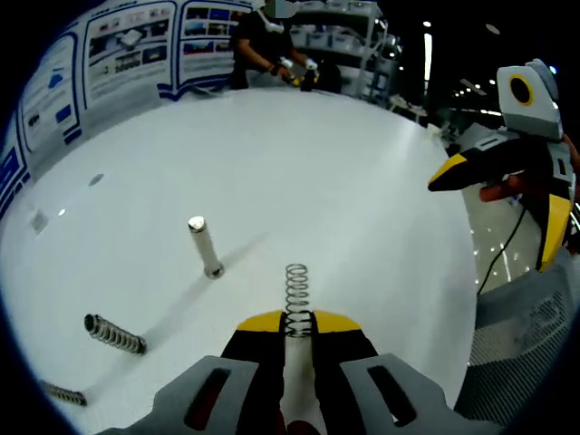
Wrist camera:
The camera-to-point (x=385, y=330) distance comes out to 0.125 meters.
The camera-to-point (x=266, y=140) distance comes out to 0.342 meters.
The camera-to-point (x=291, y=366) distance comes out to 0.102 meters.
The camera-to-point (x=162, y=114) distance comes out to 0.509 meters.
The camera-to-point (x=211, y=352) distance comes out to 0.101 meters.
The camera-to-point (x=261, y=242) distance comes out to 0.175 meters.
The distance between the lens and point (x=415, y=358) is 0.104 meters.
